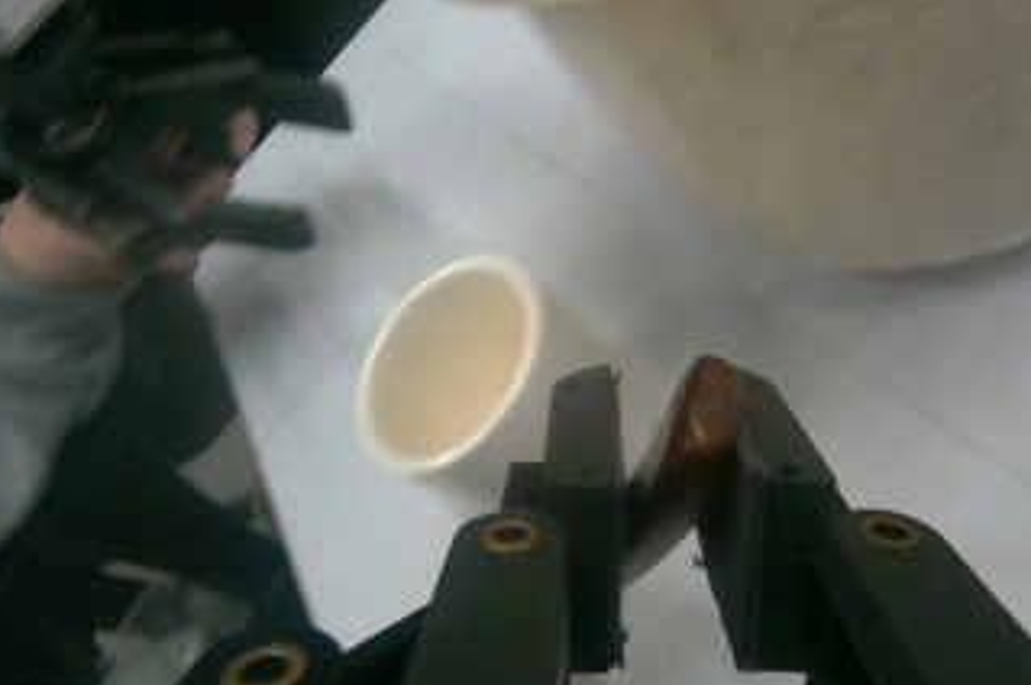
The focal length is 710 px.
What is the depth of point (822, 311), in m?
0.210
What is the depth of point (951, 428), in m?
0.176
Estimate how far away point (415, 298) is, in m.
0.204
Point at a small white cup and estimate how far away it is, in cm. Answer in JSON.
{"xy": [476, 344], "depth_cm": 21.9}
